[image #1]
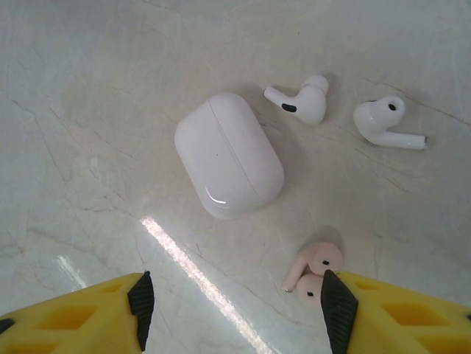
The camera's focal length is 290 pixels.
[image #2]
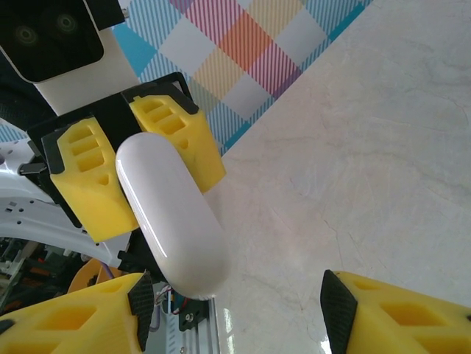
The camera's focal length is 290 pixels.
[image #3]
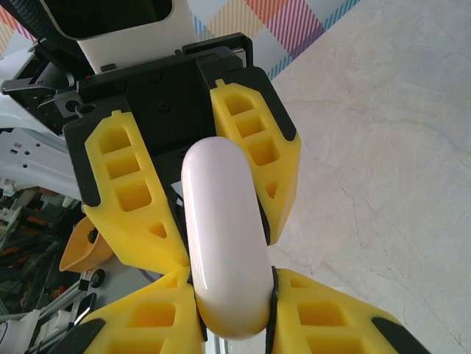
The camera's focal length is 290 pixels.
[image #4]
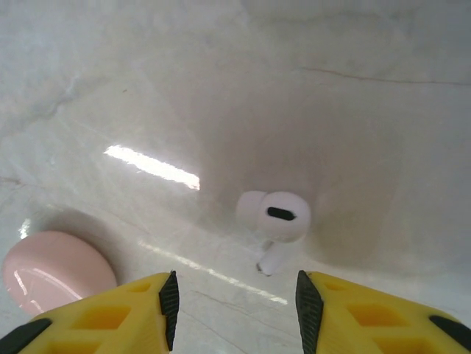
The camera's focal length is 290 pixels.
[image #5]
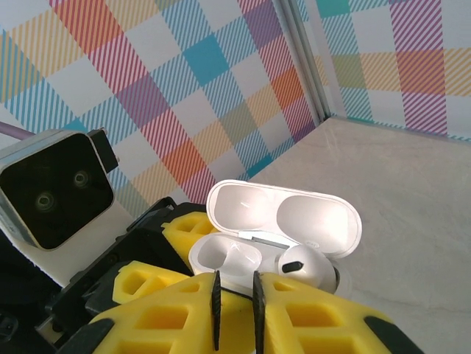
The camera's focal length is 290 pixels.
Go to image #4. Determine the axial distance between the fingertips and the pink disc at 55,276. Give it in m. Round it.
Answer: Around 0.02 m
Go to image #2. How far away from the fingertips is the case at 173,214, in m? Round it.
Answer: Around 0.03 m
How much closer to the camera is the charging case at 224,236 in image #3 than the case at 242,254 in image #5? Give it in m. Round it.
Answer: 0.03 m
